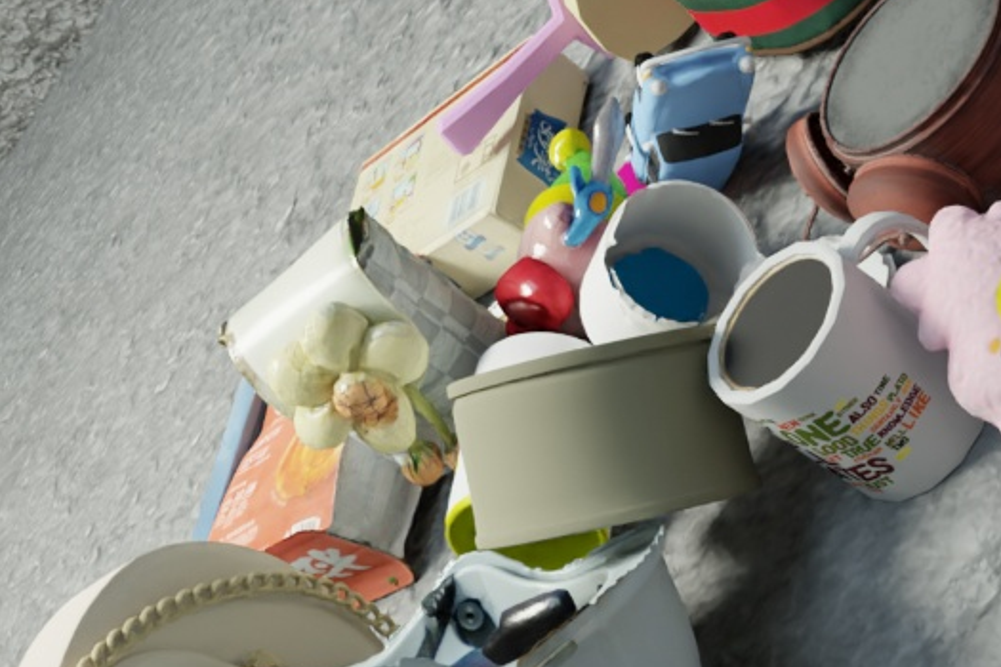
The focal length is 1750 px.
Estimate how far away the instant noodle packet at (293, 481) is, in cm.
111.4
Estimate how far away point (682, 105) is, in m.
0.88
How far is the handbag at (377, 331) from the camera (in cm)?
97.4
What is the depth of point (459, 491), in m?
0.86
